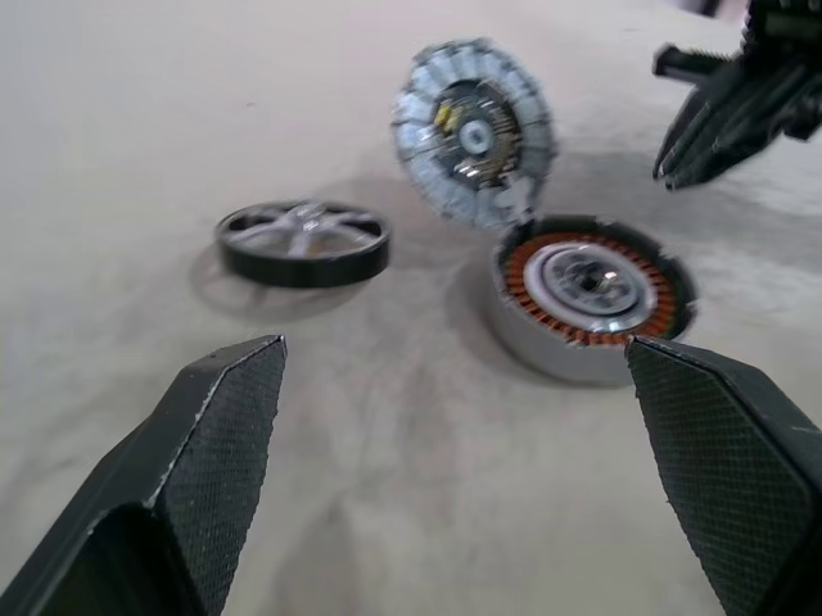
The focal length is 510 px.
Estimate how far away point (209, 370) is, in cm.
7.7
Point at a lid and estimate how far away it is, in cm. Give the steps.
Pixel: (475, 141)
Endpoints: (453, 41), (493, 227)
Apparent size = √((493 - 453)² + (227 - 41)²) = 190 px
True size ≈ 9.1 cm
Depth = focal length × true size / apparent size = 510 × 9.1 / 190 = 24.4 cm
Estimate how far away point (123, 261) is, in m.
0.253
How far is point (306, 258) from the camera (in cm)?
22.1
